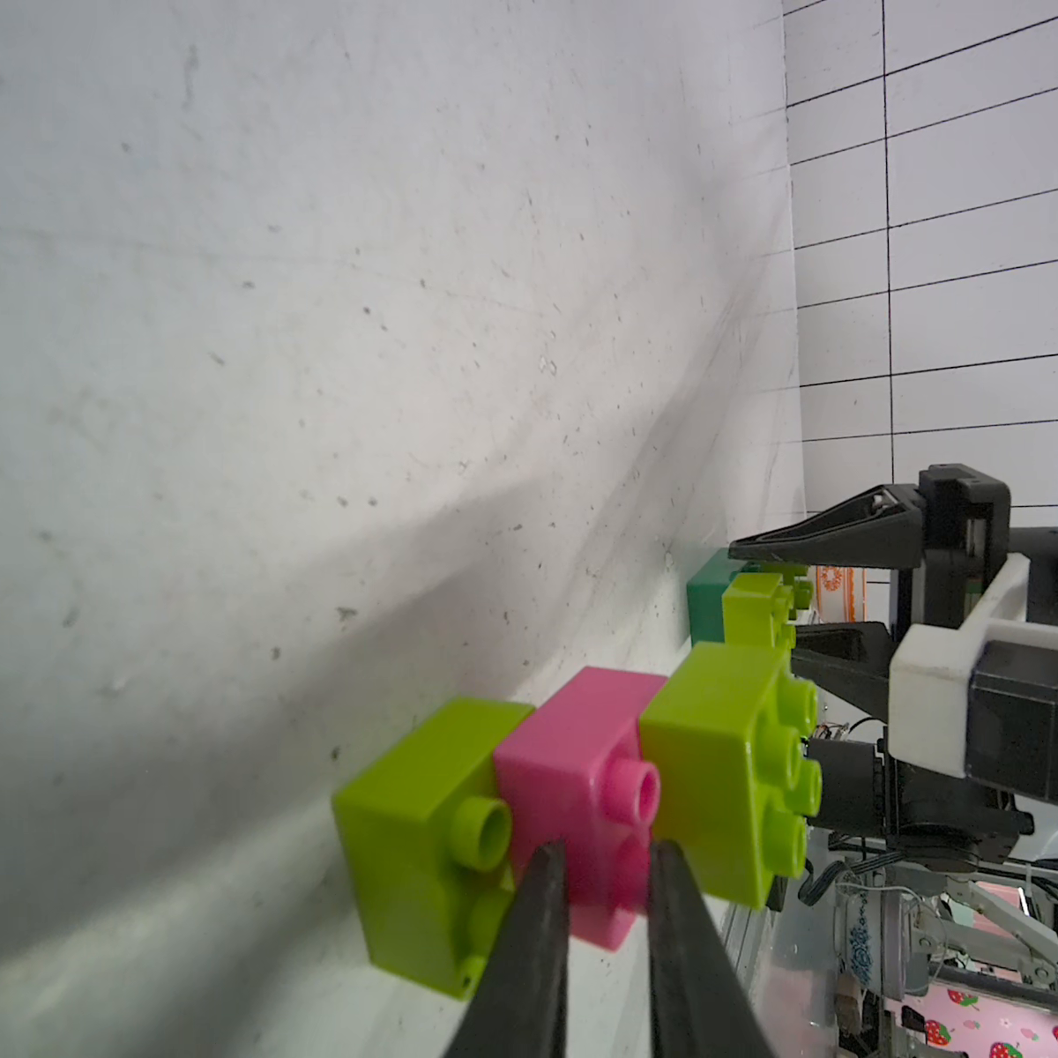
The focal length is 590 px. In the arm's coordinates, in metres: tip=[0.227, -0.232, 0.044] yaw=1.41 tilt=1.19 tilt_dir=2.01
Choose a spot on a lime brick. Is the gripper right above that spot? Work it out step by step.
Lime brick: at (426, 825)
Where the gripper would land: (578, 865)
Gap right in the image ~ -0.020 m
Gap up in the image ~ 0.010 m
Image right, in the arm's axes = (cos(yaw), sin(yaw)) = (cos(1.41), sin(1.41)) = (0.160, 0.987)
Image up, in the arm's axes = (-sin(yaw), cos(yaw)) = (-0.987, 0.160)
Move = gap right * image right + gap up * image up = -0.020 * (0.160, 0.987) + 0.010 * (-0.987, 0.160) = (-0.013, -0.018) m
Goal = tip + move = (0.227, -0.232) + (-0.013, -0.018) = (0.214, -0.250) m
Distance to move = sqrt((-0.013)**2 + (-0.018)**2) = 0.022 m
Lined up (within 0.02 m)? 0.022 >= 0.02, so no
